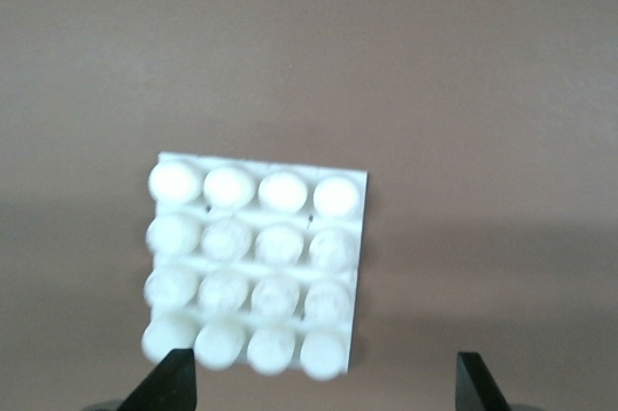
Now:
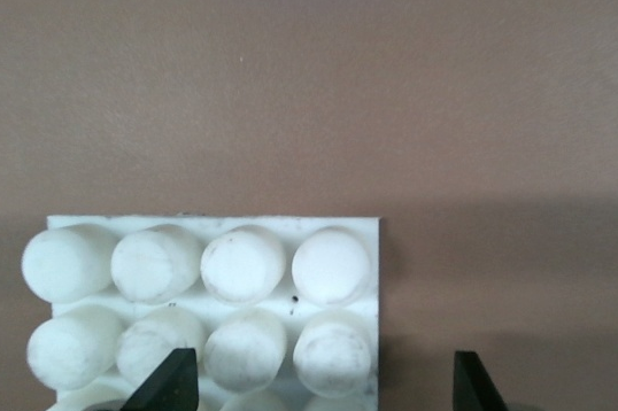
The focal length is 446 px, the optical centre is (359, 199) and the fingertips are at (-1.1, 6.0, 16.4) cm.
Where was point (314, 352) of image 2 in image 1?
[322, 246]
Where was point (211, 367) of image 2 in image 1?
[260, 252]
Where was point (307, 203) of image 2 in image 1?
[324, 159]
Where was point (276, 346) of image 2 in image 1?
[299, 242]
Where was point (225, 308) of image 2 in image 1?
[268, 219]
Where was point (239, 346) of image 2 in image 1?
[277, 240]
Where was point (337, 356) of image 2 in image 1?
[335, 251]
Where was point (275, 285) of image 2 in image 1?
[301, 206]
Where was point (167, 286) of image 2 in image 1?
[237, 199]
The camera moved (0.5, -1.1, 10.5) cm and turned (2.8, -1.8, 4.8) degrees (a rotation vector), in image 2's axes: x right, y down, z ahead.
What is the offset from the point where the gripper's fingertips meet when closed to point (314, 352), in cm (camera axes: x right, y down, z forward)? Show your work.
In image 1: (322, 246)
Lens distortion: small
Corrected for the turn = (322, 246) rotated by (-2.8, 1.8, -4.8) degrees = (341, 270)
Shift in y = 270 - 352 = -82 px
Pixels from centre = 270 - 199 = 71 px
Depth = (focal length · move down - pixels from centre · move ahead) / shift = (446 · (-1.1) - 71 · 10.5) / (-82) = (-490.6 - 745.5) / (-82) = -1236.1 / (-82) = 15.1 cm
Right of the camera = (x - centre x) · depth / focal length = (314 - 359) · 15.1 / 446 = -1.5 cm
Down from the camera = (y - centre y) · depth / focal length = (352 - 199) · 15.1 / 446 = 5.2 cm
From the fingertips = (right, down, depth) - fingertips = (-1.5, 5.2, 15.1) - (-1.1, 6.0, 16.4) = (-0.4, -0.8, -1.3) cm
Between the fingers? yes
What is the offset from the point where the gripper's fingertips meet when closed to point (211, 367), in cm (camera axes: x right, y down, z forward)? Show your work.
In image 1: (260, 252)
Lens distortion: small
Corrected for the turn = (260, 252) rotated by (-2.8, 1.8, -4.8) degrees = (280, 281)
Shift in y = 281 - 367 = -86 px
Pixels from centre = 281 - 199 = 82 px
Depth = (focal length · move down - pixels from centre · move ahead) / shift = (446 · (-1.1) - 82 · 10.5) / (-86) = (-490.6 - 861) / (-86) = -1351.6 / (-86) = 15.7 cm
Right of the camera = (x - centre x) · depth / focal length = (211 - 359) · 15.7 / 446 = -5.2 cm
Down from the camera = (y - centre y) · depth / focal length = (367 - 199) · 15.7 / 446 = 5.9 cm
From the fingertips = (right, down, depth) - fingertips = (-5.2, 5.9, 15.7) - (-1.1, 6.0, 16.4) = (-4.1, -0.1, -0.7) cm
Between the fingers? maybe
